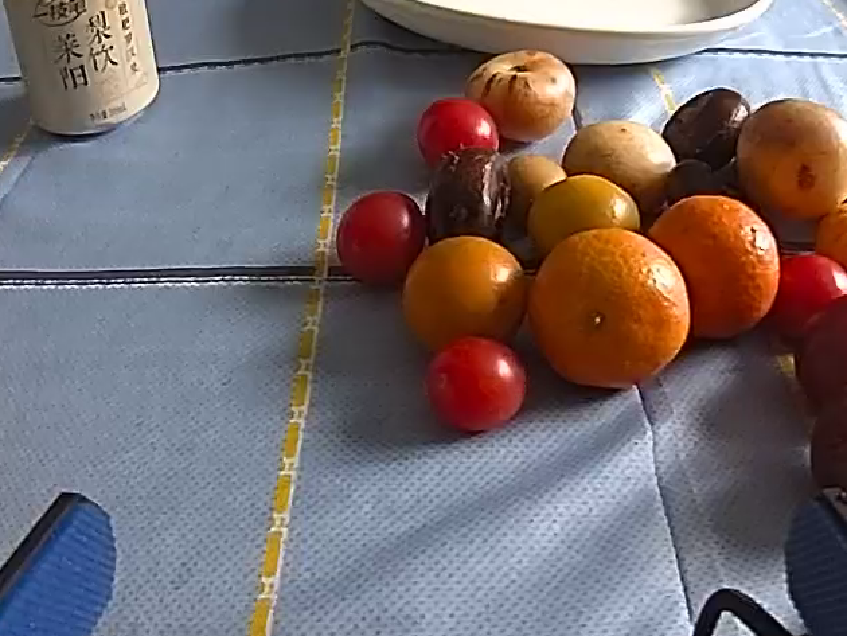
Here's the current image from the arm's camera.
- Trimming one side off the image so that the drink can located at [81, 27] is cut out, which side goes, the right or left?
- left
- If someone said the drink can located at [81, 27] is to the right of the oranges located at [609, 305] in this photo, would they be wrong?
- yes
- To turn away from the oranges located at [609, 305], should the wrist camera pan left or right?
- left
